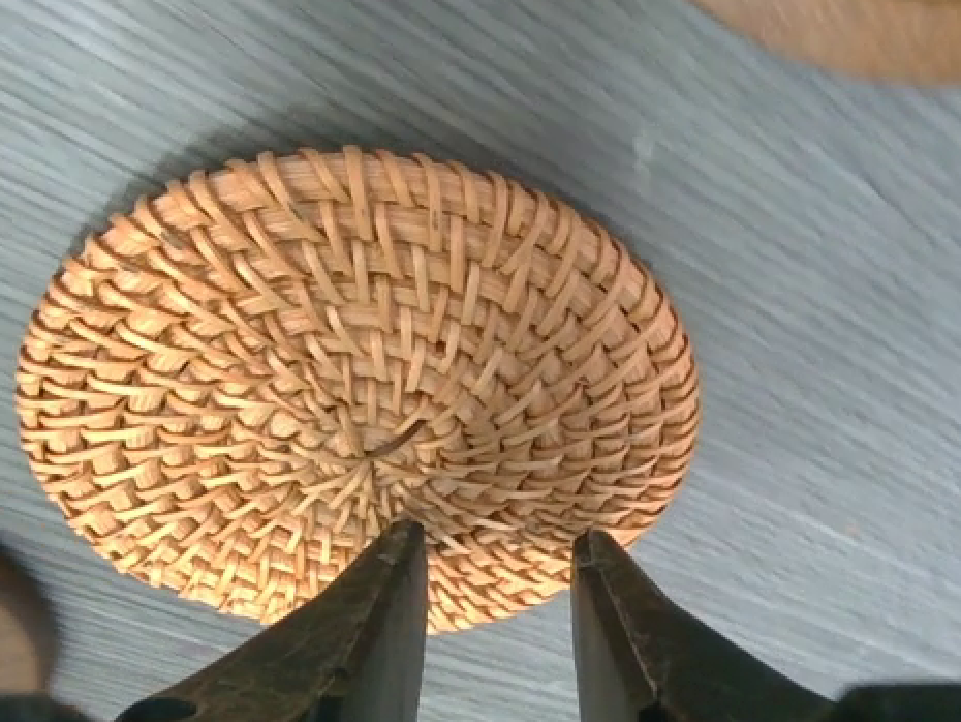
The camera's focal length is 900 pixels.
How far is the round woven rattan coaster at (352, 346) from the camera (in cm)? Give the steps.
Physical size ≈ 9.4 cm
Opposite edges: (19, 371), (696, 404)
Size in pixels = √((696 - 19)² + (404 - 371)²) = 678 px
Depth = focal length · physical size / size in pixels = 900 · 9.4 / 678 = 12.5 cm
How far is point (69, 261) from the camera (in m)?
0.112
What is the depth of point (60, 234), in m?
0.113
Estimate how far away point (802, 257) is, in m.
0.127
